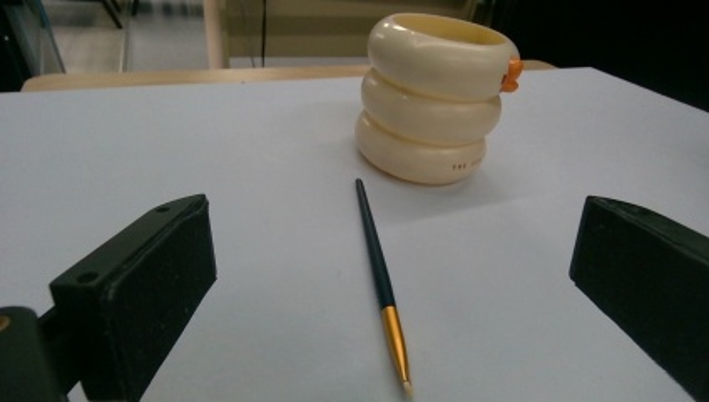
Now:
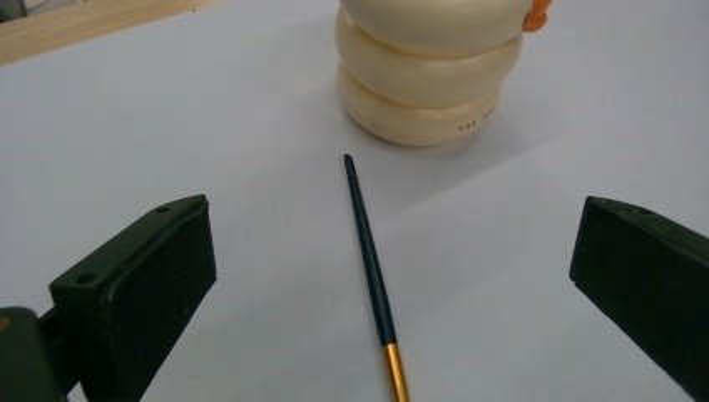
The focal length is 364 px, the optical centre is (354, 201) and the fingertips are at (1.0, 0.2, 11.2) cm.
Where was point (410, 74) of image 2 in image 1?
[418, 112]
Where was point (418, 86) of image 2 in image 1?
[424, 122]
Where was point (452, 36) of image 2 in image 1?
[452, 80]
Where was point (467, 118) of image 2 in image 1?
[460, 159]
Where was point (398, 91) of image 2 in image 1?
[408, 126]
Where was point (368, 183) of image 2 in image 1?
[375, 202]
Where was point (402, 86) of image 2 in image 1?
[411, 121]
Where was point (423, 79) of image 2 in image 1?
[428, 117]
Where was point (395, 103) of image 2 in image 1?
[403, 139]
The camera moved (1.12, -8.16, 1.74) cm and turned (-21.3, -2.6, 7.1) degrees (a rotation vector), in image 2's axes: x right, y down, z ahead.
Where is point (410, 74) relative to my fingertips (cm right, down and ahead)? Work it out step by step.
In image 1: (418, 112)
Lens distortion: small
Without the rotation = (418, 112) rotated by (21.3, 2.6, -7.1) degrees = (426, -66)
Shift in y = -66 − 74 = -140 px
Pixels from centre = -66 − 201 = -267 px
Depth = (focal length × move down − pixels from centre × move ahead) ÷ shift = (364 × (-8.16) − (-267) × 1.74) ÷ (-140) = (-2970.24 − (-464.58)) ÷ (-140) = -2505.66 ÷ (-140) = 17.9 cm
Right of the camera = (x − centre x) × depth ÷ focal length = (410 − 354) × 17.9 ÷ 364 = 2.8 cm
Down from the camera = (y − centre y) × depth ÷ focal length = (74 − 201) × 17.9 ÷ 364 = -6.2 cm
From the fingertips = (right, down, depth) − fingertips = (2.8, -6.2, 17.9) − (1.0, 0.2, 11.2) = (1.8, -6.4, 6.7) cm
If I closed now, would that point be between the fingertips? no
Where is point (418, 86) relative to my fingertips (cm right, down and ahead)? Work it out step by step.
In image 1: (424, 122)
Lens distortion: small
Without the rotation = (424, 122) rotated by (21.3, 2.6, -7.1) degrees = (434, -53)
Shift in y = -53 − 86 = -139 px
Pixels from centre = -53 − 201 = -254 px
Depth = (focal length × move down − pixels from centre × move ahead) ÷ shift = (364 × (-8.16) − (-254) × 1.74) ÷ (-139) = (-2970.24 − (-441.96)) ÷ (-139) = -2528.28 ÷ (-139) = 18.2 cm
Right of the camera = (x − centre x) × depth ÷ focal length = (418 − 354) × 18.2 ÷ 364 = 3.2 cm
Down from the camera = (y − centre y) × depth ÷ focal length = (86 − 201) × 18.2 ÷ 364 = -5.8 cm
From the fingertips = (right, down, depth) − fingertips = (3.2, -5.8, 18.2) − (1.0, 0.2, 11.2) = (2.2, -6.0, 7.0) cm
If I closed now, would that point be between the fingertips? no
